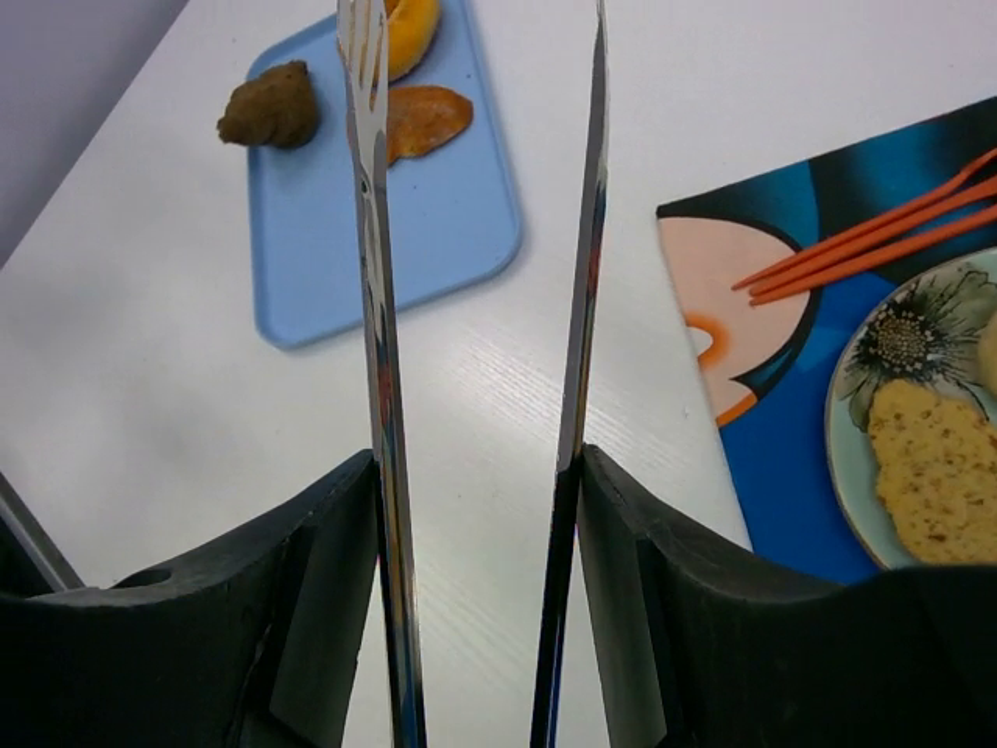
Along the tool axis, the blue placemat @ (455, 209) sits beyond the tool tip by 0.299 metres.
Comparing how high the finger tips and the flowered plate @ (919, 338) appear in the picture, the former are lower.
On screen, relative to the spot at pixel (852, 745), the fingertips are higher.
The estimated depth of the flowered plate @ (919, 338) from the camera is 0.309 metres.
